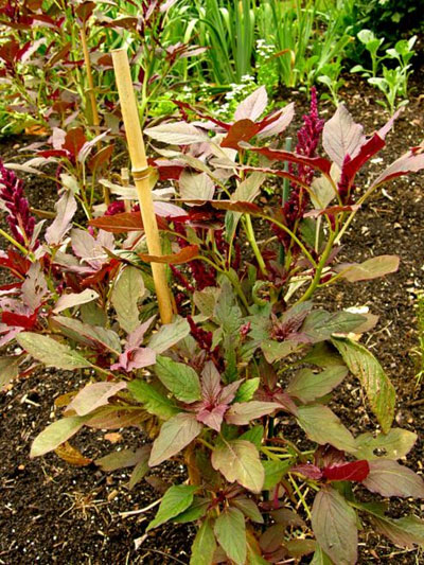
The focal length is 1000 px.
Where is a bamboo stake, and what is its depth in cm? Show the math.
Position in the image: (142, 178)
Edge pixels: (119, 49), (168, 322)
Span in pixels = sqrt((168 - 119)**2 + (322 - 49)**2) = 277 px
True span ~ 37.9 cm
Depth = focal length * true span / span in pixels = 1000 * 37.9 / 277 = 136.8 cm
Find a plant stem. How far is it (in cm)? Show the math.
Position in the image: (318, 270)
Edge pixels: (299, 303), (335, 234)
Span in pixels = sqrt((335 - 299)**2 + (303 - 234)**2) = 78 px
True span ~ 11.0 cm
Depth = focal length * true span / span in pixels = 1000 * 11.0 / 78 = 141.0 cm
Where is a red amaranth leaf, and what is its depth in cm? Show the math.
Position in the image: (295, 158)
Edge pixels: (248, 147), (330, 166)
Span in pixels = sqrt((330 - 248)**2 + (166 - 147)**2) = 84 px
True span ~ 10.6 cm
Depth = focal length * true span / span in pixels = 1000 * 10.6 / 84 = 126.2 cm
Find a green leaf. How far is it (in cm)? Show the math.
Position in the image: (370, 380)
Edge pixels: (343, 338), (392, 421)
Span in pixels = sqrt((392 - 343)**2 + (421 - 338)**2) = 96 px
True span ~ 13.6 cm
Depth = focal length * true span / span in pixels = 1000 * 13.6 / 96 = 141.7 cm
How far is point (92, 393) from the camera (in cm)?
125.8
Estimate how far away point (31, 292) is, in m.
1.375
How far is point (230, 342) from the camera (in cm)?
138.2
